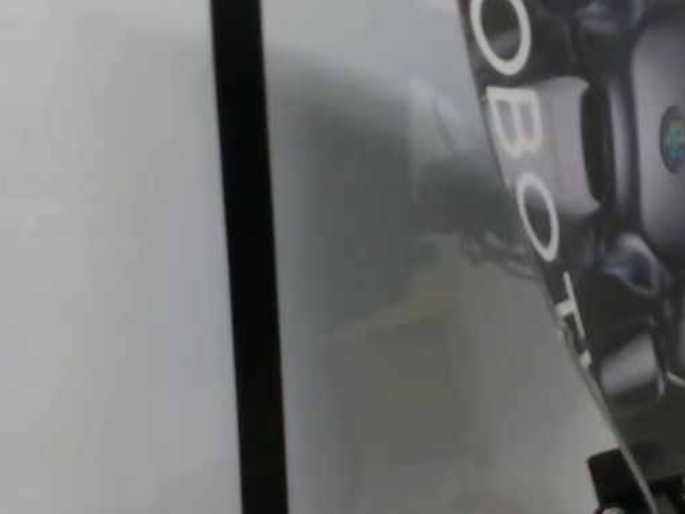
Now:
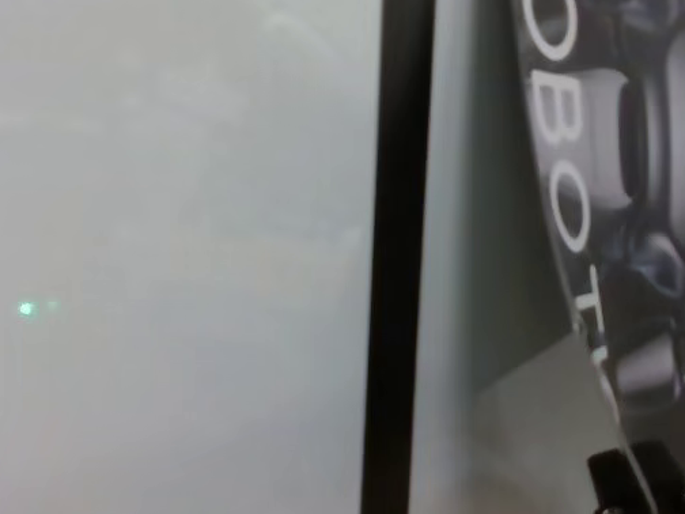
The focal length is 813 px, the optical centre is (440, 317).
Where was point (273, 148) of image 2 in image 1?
[140, 297]
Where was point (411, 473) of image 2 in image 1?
out of view
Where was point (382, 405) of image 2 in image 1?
[254, 469]
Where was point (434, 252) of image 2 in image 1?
[289, 347]
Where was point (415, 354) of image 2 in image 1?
[280, 426]
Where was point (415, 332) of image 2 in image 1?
[279, 409]
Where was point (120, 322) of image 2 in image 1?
[30, 437]
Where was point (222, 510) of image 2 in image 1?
out of view
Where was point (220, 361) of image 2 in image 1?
[111, 453]
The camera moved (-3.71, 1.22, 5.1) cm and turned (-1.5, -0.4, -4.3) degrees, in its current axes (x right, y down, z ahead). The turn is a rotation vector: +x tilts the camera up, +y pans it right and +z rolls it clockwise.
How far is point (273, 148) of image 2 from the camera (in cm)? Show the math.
Match in image 1: (140, 297)
Lens distortion: small
Corrected for the turn = (140, 297) rotated by (1.5, 0.4, 4.3) degrees = (149, 254)
Disparity in x = 149 - 273 = -124 px
Pixels from centre = 149 - 440 = -291 px
Depth = (focal length * move right - pixels from centre * move ahead) / disparity = (813 * (-3.71) - (-291) * 5.1) / (-124) = (-3016.23 - (-1484.1)) / (-124) = -1532.13 / (-124) = 12.4 cm
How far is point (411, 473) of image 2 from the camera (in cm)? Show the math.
Match in image 1: out of view, so can't triangulate
Estimated depth ≈ 17.0 cm
